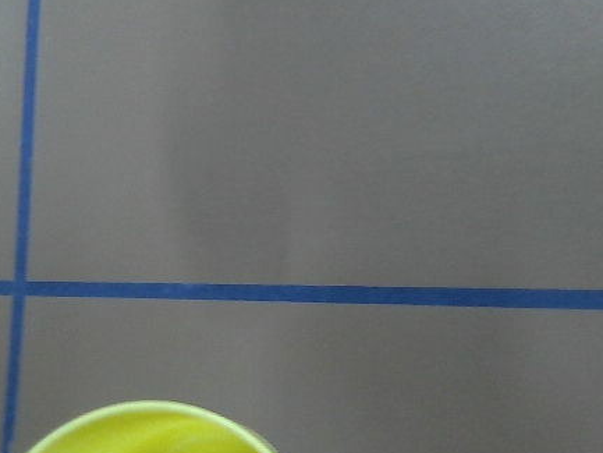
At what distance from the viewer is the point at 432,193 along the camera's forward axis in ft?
1.216

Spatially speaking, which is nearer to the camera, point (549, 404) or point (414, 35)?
point (549, 404)

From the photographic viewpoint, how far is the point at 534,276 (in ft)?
1.169

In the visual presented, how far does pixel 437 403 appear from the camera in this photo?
36.2 cm

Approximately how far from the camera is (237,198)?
0.395m

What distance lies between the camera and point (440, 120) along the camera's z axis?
373 millimetres

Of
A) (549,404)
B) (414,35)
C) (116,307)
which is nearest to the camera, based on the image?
(549,404)

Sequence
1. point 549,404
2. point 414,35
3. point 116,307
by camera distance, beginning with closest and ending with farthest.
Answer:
point 549,404
point 414,35
point 116,307

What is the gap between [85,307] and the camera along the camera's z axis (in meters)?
0.411

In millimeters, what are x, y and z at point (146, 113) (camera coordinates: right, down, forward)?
(-101, -74, 412)

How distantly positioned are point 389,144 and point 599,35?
0.126 meters

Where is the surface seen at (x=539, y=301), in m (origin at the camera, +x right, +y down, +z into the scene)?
(0.127, 0.040, 0.355)

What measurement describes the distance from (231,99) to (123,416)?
0.253 meters

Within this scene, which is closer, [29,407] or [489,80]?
[489,80]

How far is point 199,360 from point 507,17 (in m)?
0.269

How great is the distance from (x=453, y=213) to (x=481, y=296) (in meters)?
0.047

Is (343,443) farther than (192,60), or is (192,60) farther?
(192,60)

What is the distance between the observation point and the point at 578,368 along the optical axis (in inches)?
13.73

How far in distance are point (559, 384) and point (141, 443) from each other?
237 millimetres

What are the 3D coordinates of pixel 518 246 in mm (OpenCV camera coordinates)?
(118, 10, 359)

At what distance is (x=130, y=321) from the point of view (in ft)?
1.325

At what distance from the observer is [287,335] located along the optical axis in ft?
1.254

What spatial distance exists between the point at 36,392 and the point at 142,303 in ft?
0.309
